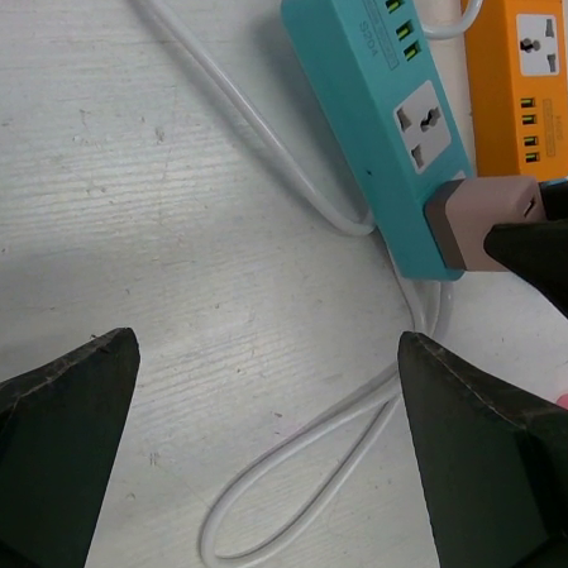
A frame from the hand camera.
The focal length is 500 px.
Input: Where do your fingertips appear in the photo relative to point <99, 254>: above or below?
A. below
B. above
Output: A. below
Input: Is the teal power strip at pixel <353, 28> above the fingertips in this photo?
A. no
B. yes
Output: B. yes
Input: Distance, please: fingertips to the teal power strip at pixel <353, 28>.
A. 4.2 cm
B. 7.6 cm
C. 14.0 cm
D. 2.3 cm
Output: C. 14.0 cm
